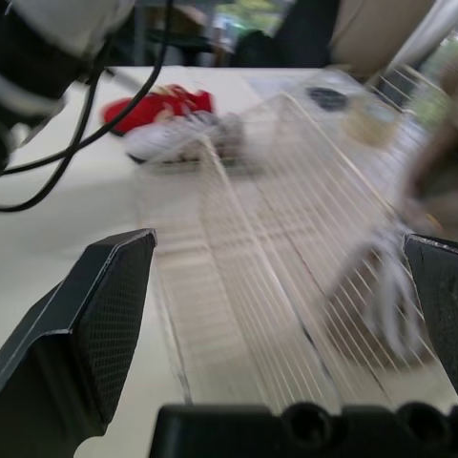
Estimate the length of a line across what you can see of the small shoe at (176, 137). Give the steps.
Actual size ≈ 15.1 cm
Opposite edges: (126, 142), (242, 132)
Size in pixels = sqrt((242 - 126)^2 + (142 - 132)^2) = 116 px
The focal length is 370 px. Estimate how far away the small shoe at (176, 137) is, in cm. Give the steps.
Depth = focal length * actual size / size in pixels = 370 * 15.1 / 116 = 48.2 cm
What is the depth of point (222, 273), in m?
0.382
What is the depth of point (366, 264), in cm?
24.3
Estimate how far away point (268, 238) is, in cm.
41.9
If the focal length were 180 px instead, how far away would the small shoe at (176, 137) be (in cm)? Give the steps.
Depth = focal length * actual size / size in pixels = 180 * 15.1 / 116 = 23.4 cm
